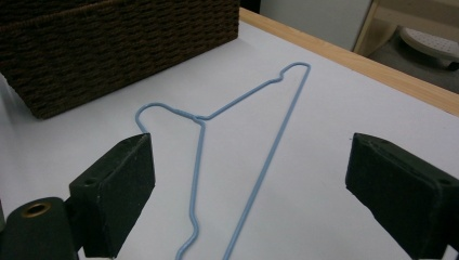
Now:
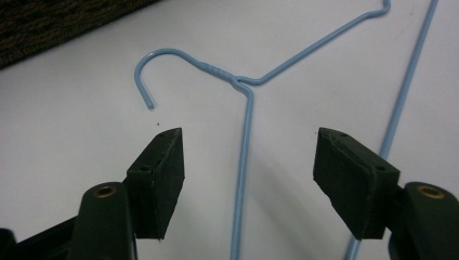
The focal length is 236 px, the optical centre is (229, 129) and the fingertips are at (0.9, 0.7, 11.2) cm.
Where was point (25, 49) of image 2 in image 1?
[67, 105]
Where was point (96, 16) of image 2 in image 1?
[112, 86]
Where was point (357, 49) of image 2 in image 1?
[264, 99]
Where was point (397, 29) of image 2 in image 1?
[286, 88]
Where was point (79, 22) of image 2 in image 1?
[101, 89]
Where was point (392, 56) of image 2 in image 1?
[282, 102]
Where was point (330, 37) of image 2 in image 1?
[249, 93]
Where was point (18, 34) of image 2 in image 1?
[66, 97]
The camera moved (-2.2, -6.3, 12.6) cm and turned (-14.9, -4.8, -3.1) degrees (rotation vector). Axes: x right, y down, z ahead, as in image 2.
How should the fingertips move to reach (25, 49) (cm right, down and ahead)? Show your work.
Same point in image 1: (67, 105)
Lens distortion: small
With the camera's turn undone = (67, 105) rotated by (14.9, 4.8, 3.1) degrees = (88, 34)
Disparity in x = 88 - 25 = 63 px
Pixels from centre = 88 - 229 = -141 px
Depth = (focal length * move right - pixels from centre * move ahead) / disparity = (236 * (-2.2) - (-141) * 12.6) / 63 = (-519.2 - (-1776.6)) / 63 = 1257.4 / 63 = 20.0 cm
Right of the camera ≈ -17.4 cm
Down from the camera ≈ -6.9 cm
From the fingertips = (right, down, depth) - fingertips = (-17.4, -6.9, 20.0) - (0.9, 0.7, 11.2) = (-18.3, -7.6, 8.8) cm
Between the fingers? no
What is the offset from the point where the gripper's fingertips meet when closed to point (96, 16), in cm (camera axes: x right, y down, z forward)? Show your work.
Same point in image 1: (112, 86)
Lens distortion: small
With the camera's turn undone = (112, 86) rotated by (14.9, 4.8, 3.1) degrees = (131, 15)
Disparity in x = 131 - 96 = 35 px
Pixels from centre = 131 - 229 = -98 px
Depth = (focal length * move right - pixels from centre * move ahead) / disparity = (236 * (-2.2) - (-98) * 12.6) / 35 = (-519.2 - (-1234.8)) / 35 = 715.6 / 35 = 20.4 cm
Right of the camera = (x - centre x) * depth / focal length = (96 - 229) * 20.4 / 236 = -11.5 cm
Down from the camera = (y - centre y) * depth / focal length = (16 - 129) * 20.4 / 236 = -9.8 cm
From the fingertips = (right, down, depth) - fingertips = (-11.5, -9.8, 20.4) - (0.9, 0.7, 11.2) = (-12.4, -10.5, 9.2) cm
Between the fingers? no
